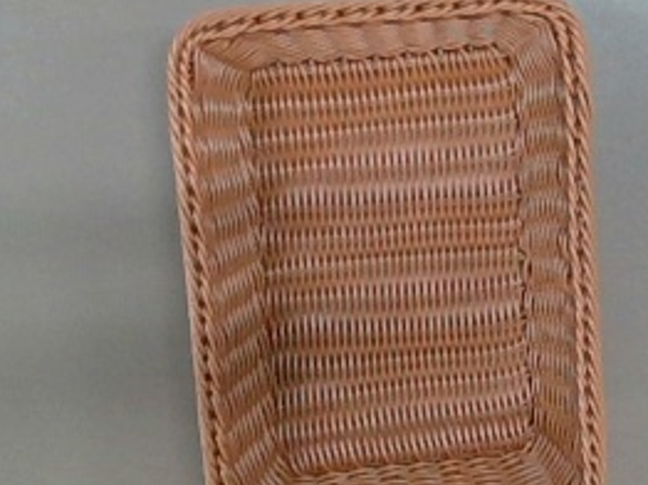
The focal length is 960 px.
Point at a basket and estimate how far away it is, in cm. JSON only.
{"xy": [387, 189], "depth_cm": 62.1}
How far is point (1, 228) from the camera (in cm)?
62.8
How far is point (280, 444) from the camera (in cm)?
64.5
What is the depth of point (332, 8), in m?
0.549
